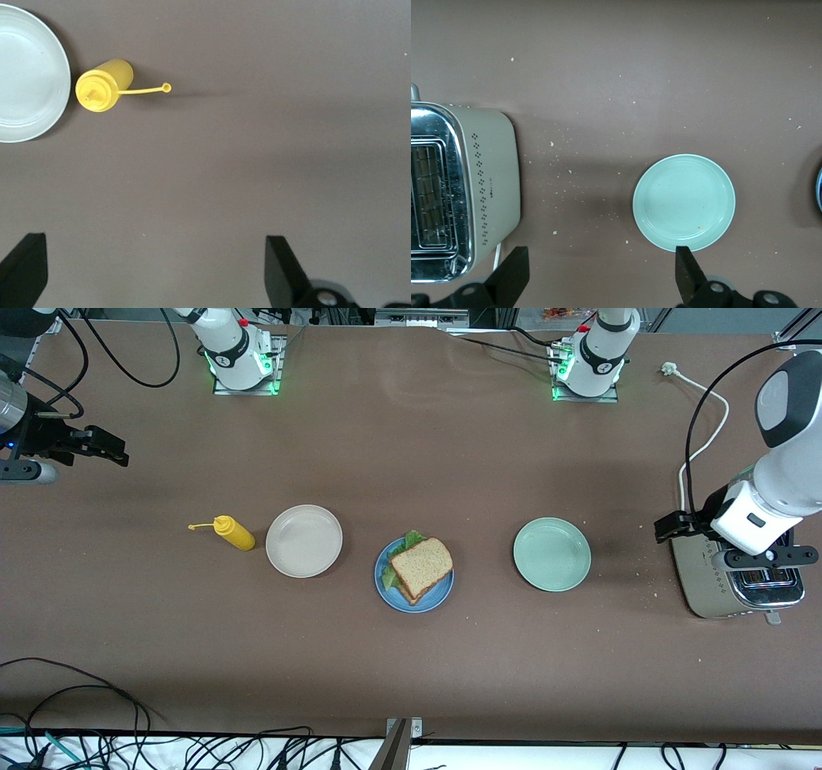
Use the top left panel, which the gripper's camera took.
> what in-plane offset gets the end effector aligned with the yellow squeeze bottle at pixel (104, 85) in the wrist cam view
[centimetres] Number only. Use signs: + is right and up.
-7.1, 5.6
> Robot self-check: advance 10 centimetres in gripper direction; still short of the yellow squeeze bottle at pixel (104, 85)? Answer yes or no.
yes
